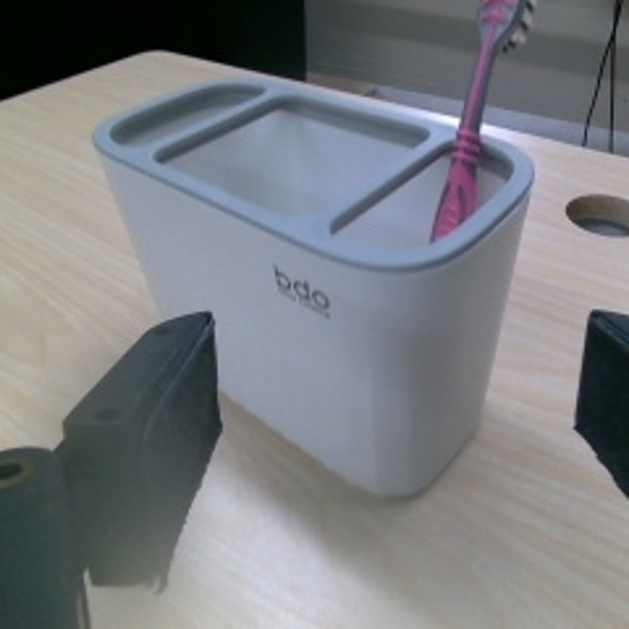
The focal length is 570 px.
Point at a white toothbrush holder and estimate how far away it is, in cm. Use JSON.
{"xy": [318, 326], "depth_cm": 16.3}
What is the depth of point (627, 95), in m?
1.363
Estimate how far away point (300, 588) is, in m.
0.190
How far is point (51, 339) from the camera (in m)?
0.292
